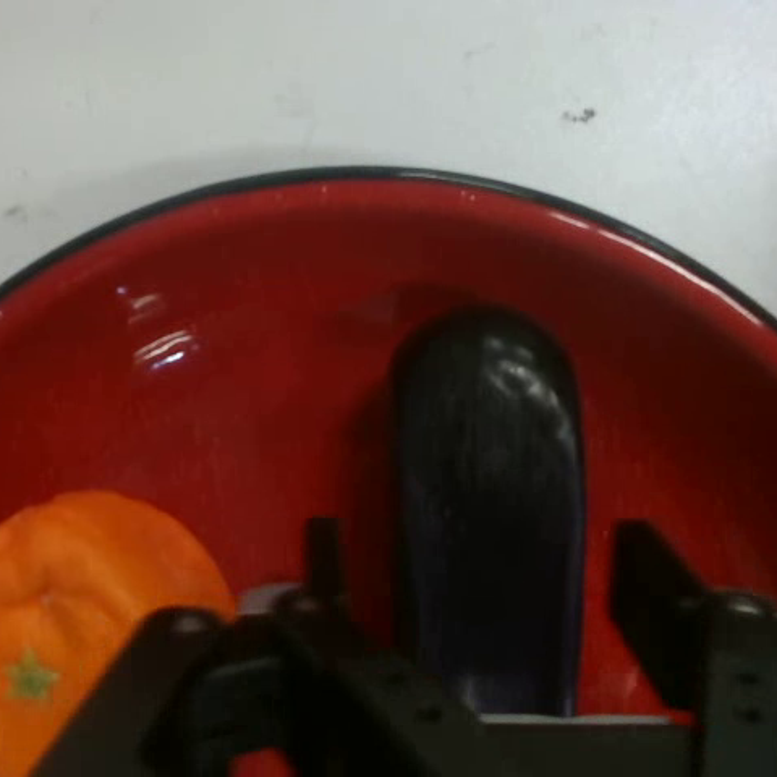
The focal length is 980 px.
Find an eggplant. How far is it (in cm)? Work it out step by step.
Location: (489, 405)
Edges: (399, 511), (585, 511)
Span in pixels = 585 - 399 = 186 px
Actual span: about 3.5 cm
Depth = focal length * actual span / span in pixels = 980 * 3.5 / 186 = 18.4 cm
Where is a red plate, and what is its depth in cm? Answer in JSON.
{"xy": [199, 308], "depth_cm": 22.3}
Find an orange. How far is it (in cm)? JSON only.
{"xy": [62, 607], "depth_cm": 18.0}
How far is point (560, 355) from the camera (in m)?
0.194
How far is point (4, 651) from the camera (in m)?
0.180
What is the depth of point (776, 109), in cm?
23.4
